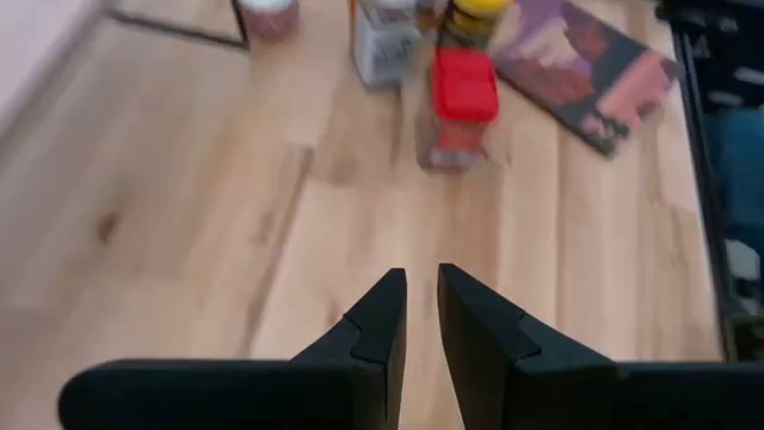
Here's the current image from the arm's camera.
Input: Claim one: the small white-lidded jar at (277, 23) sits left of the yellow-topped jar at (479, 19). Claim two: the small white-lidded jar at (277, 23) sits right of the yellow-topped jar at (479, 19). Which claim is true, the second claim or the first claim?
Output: The first claim
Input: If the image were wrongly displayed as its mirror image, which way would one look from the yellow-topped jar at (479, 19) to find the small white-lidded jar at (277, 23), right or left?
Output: Right
